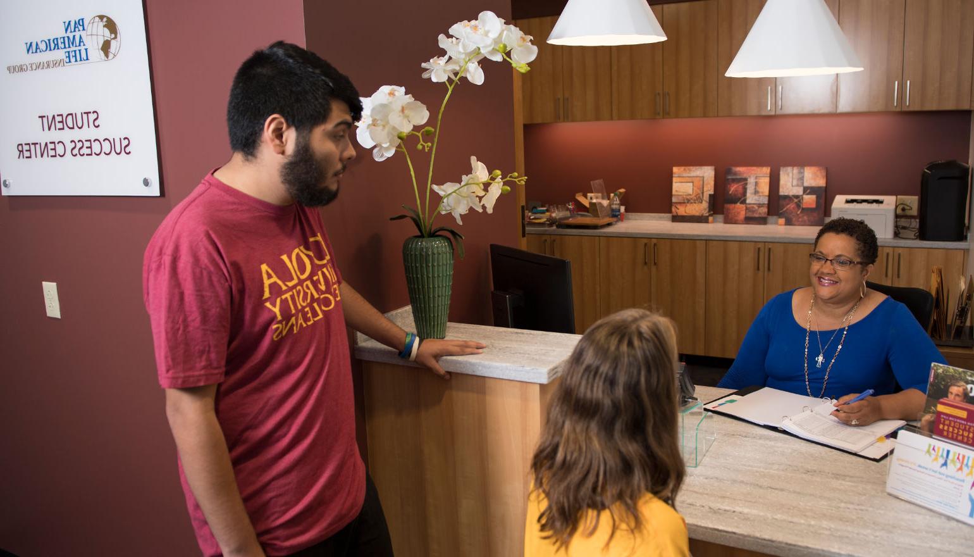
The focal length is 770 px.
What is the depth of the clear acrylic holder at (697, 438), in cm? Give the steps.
Edge pixels: (692, 401), (697, 467)
Real size ≈ 16.3 cm
Apparent size = √((697 − 692)² + (467 − 401)²) = 66 px
Depth = focal length × real size / apparent size = 770 × 16.3 / 66 = 190.2 cm
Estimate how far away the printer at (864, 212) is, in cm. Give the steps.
Edge pixels: (830, 215), (895, 217)
Real size ≈ 40.1 cm
Apparent size = √((895 − 830)² + (217 − 215)²) = 65 px
Depth = focal length × real size / apparent size = 770 × 40.1 / 65 = 475.0 cm
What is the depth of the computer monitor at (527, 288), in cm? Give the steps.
Edge pixels: (531, 251), (531, 330)
Real size ≈ 24.6 cm
Apparent size = 330 − 251 = 79 px
Depth = focal length × real size / apparent size = 770 × 24.6 / 79 = 239.8 cm
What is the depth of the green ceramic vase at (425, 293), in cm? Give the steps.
Edge pixels: (427, 237), (431, 339)
Real size ≈ 26.7 cm
Apparent size = √((431 − 427)² + (339 − 237)²) = 102 px
Depth = focal length × real size / apparent size = 770 × 26.7 / 102 = 201.6 cm
